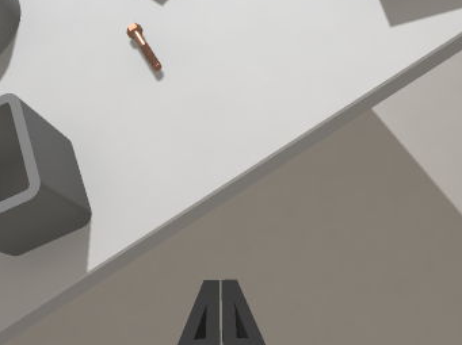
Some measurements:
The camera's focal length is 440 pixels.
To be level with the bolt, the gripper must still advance 32 centimeters.
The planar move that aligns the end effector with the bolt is 6 centimeters to the left and 4 centimeters up.
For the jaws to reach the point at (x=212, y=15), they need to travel 0 centimeters to the left, 7 centimeters up and 34 centimeters forward.
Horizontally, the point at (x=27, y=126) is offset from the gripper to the left.
